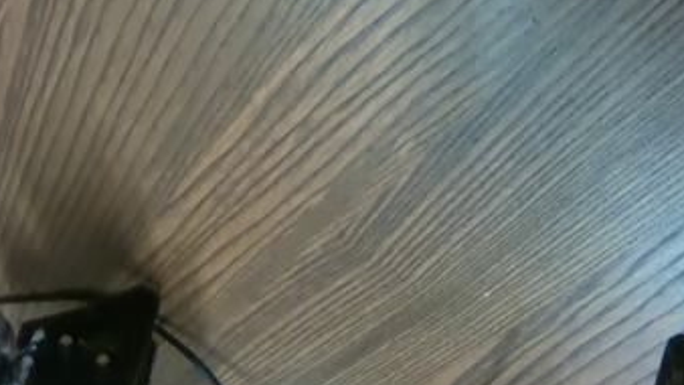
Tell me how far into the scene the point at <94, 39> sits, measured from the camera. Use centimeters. Around 30.8 centimeters.
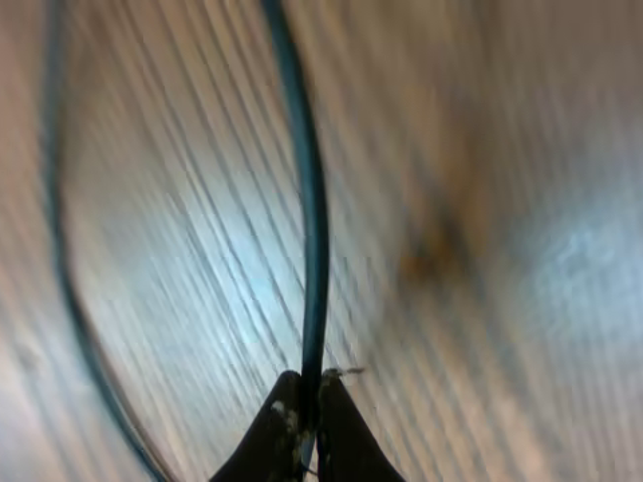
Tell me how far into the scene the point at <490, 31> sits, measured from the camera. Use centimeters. Around 9.7 centimeters.
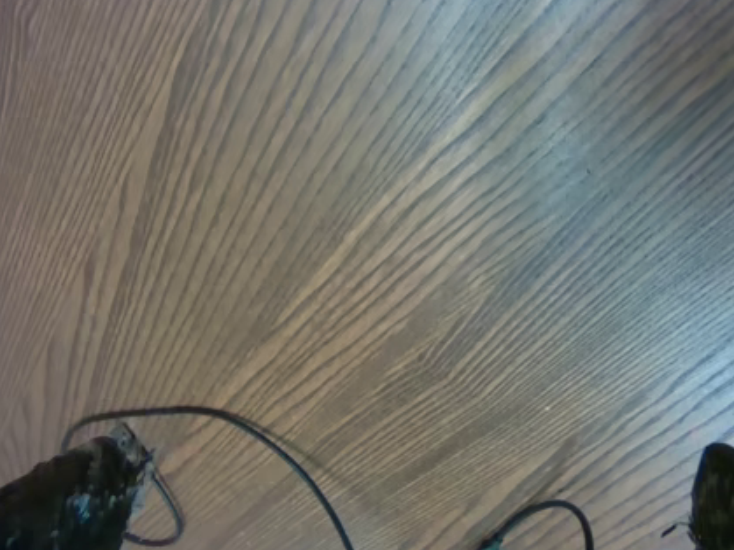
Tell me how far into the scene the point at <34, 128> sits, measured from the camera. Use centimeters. Around 35.3 centimeters.
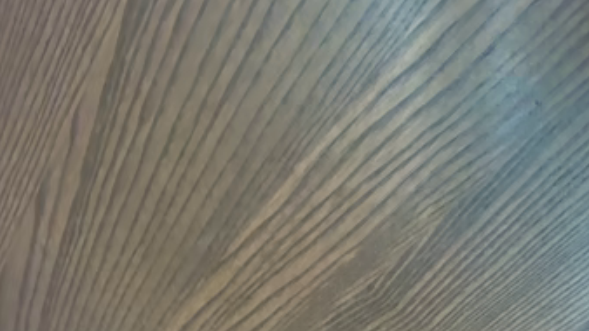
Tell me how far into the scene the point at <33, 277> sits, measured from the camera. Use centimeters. Around 43.5 centimeters.
